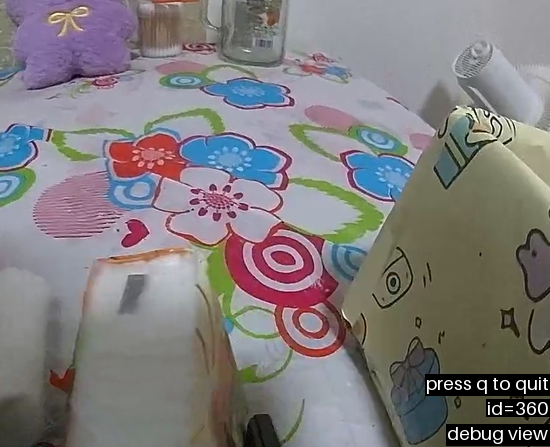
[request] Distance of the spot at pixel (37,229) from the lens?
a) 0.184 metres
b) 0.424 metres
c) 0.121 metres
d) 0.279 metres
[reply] a)
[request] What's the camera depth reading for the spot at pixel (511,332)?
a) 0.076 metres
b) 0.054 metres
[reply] a)
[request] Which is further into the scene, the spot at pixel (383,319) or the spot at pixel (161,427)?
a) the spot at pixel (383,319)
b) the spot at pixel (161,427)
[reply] a)
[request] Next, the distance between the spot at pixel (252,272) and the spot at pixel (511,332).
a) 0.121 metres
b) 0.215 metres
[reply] a)
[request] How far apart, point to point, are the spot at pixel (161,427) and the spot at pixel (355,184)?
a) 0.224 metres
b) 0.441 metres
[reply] a)
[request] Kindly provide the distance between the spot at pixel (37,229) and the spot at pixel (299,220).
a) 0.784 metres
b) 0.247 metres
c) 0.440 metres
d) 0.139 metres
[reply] d)
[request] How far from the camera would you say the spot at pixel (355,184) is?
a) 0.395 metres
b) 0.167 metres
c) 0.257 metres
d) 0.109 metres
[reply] c)
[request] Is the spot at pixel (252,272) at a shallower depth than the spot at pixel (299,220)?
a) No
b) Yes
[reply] b)
